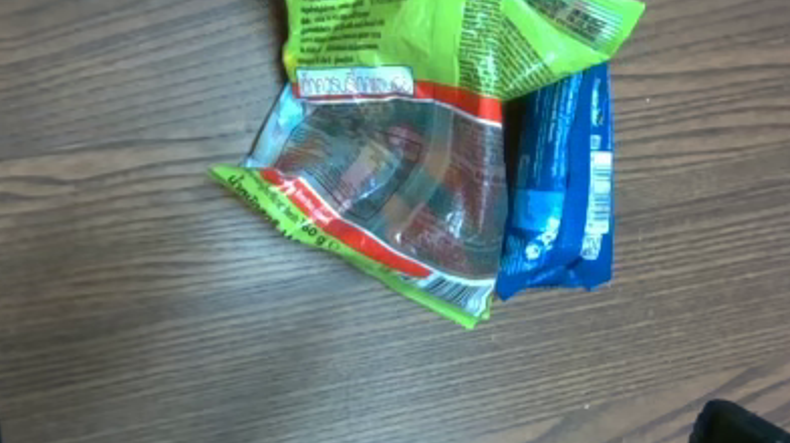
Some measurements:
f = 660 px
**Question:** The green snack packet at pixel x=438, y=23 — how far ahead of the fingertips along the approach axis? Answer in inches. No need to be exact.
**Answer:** 7 inches from the fingertips.

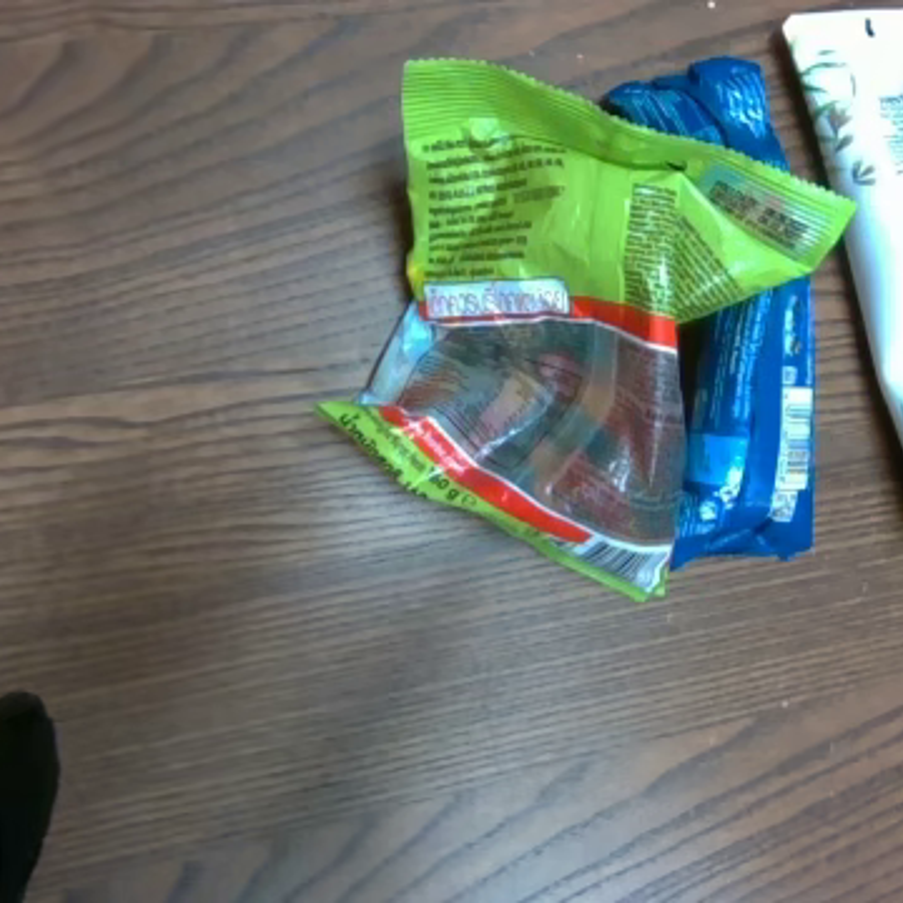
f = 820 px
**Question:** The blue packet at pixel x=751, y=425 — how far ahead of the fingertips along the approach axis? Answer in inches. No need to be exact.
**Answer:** 7 inches from the fingertips.

